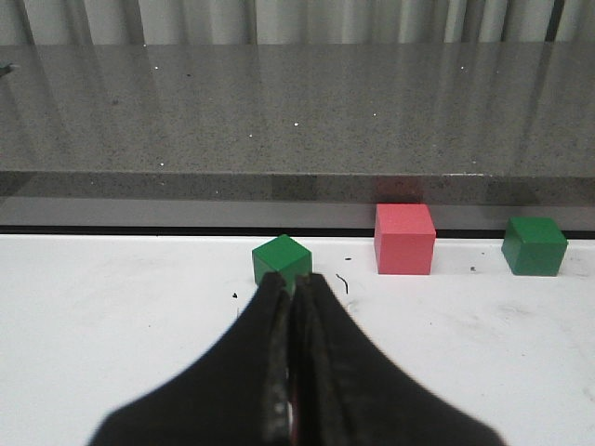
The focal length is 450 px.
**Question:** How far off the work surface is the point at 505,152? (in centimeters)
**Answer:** Its height is 9.3 centimeters.

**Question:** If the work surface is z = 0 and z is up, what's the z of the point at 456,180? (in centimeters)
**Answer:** Its height is 8.7 centimeters.

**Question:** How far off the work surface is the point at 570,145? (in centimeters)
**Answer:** Its height is 9.3 centimeters.

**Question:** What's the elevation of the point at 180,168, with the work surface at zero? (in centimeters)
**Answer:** Its height is 9.3 centimeters.

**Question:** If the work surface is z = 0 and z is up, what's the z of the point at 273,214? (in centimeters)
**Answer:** Its height is 3.1 centimeters.

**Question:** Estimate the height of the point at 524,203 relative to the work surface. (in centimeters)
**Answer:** It's 5.5 centimeters up.

